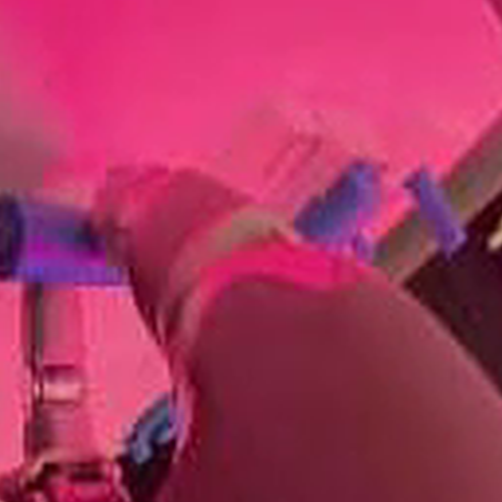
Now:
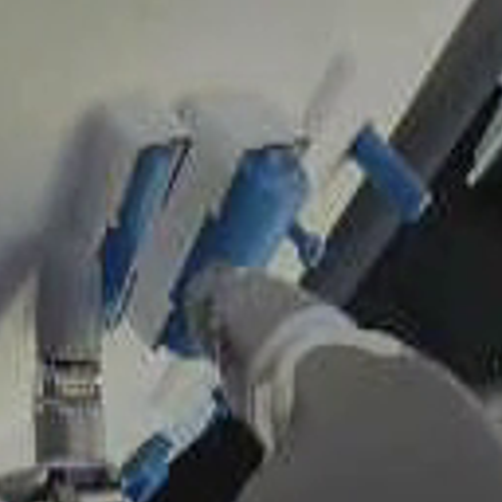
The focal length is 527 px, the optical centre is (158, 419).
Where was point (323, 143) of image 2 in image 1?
[394, 169]
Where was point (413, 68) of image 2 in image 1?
[467, 129]
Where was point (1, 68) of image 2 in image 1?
[231, 52]
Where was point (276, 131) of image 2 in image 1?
[370, 151]
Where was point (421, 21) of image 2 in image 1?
[482, 94]
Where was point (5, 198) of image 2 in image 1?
[197, 137]
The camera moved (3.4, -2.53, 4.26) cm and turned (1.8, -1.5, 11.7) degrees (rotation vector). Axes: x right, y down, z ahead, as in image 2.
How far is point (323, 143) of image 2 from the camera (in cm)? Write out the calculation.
Match in image 1: (394, 169)
Lens distortion: too large to triangulate
Depth ≈ 22.1 cm
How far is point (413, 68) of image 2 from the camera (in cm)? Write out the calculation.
Match in image 1: (467, 129)
Lens distortion: too large to triangulate
Depth ≈ 25.1 cm
